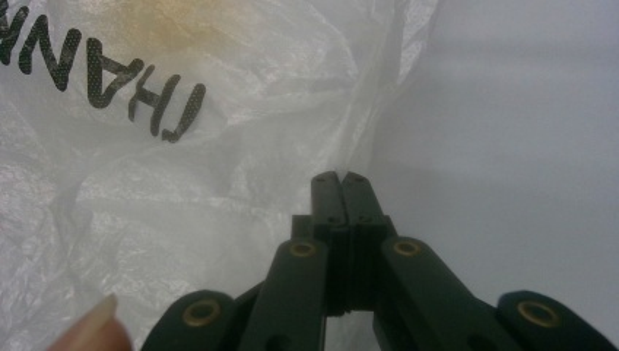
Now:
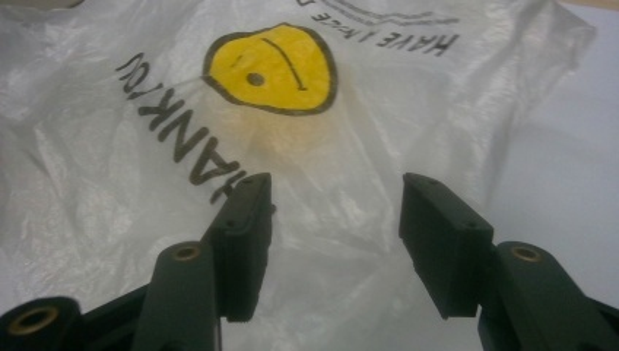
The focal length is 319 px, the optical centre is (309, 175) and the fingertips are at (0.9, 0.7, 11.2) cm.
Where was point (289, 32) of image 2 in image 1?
out of view
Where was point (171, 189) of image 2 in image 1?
[77, 125]
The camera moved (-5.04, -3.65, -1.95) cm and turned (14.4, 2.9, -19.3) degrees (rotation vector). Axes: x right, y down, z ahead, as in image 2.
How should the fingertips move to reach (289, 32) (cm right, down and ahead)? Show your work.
Match in image 1: out of view, so can't triangulate
Depth by eye ≈ 25.6 cm
Right of the camera = (x − centre x) × depth ÷ focal length = (289 − 309) × 25.6 ÷ 319 = -1.6 cm
Down from the camera = (y − centre y) × depth ÷ focal length = (32 − 175) × 25.6 ÷ 319 = -11.5 cm
Offset = (right, down, depth) − fingertips = (-1.6, -11.5, 25.6) − (0.9, 0.7, 11.2) = (-2.5, -12.2, 14.4) cm
Between the fingers? no
